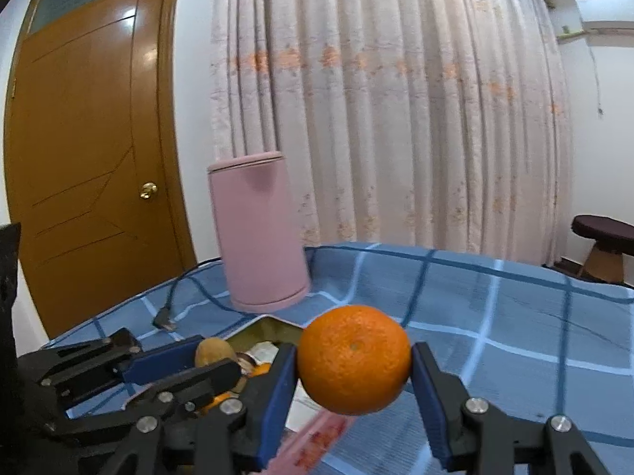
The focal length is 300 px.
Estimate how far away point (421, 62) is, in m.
1.048
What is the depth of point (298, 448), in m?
0.173
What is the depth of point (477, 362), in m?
0.280
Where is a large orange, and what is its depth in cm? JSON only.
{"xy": [354, 355], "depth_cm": 10.1}
